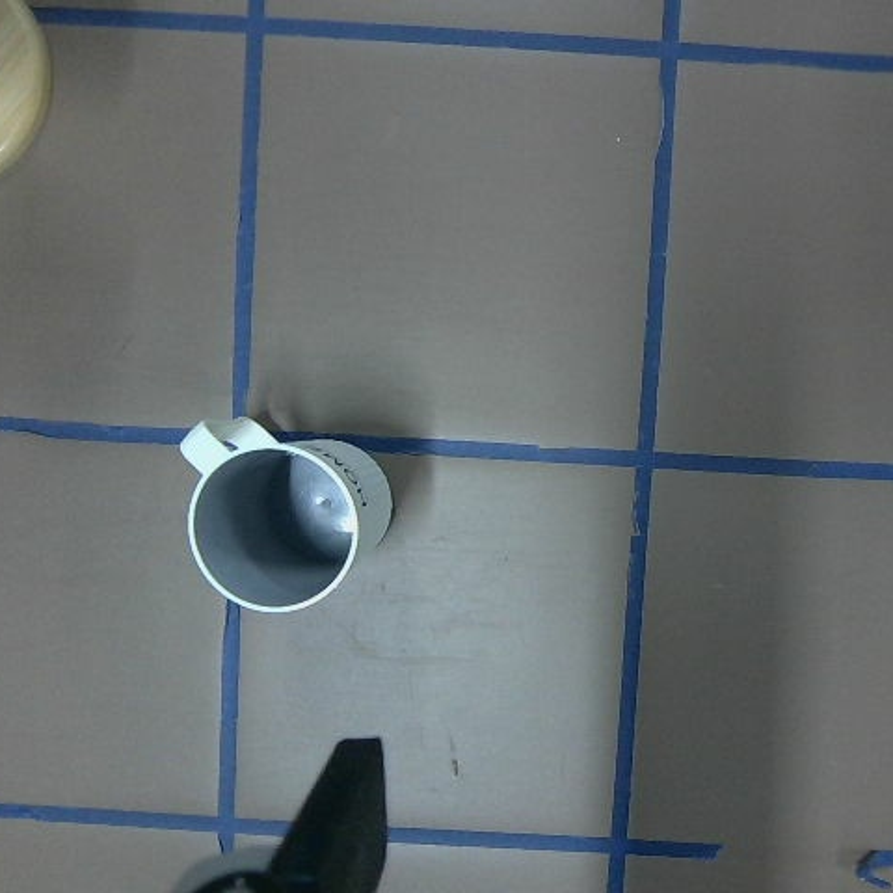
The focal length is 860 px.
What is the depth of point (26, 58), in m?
0.493
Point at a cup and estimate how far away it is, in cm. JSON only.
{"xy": [285, 516], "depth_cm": 52.2}
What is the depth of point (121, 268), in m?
0.512
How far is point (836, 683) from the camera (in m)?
0.528
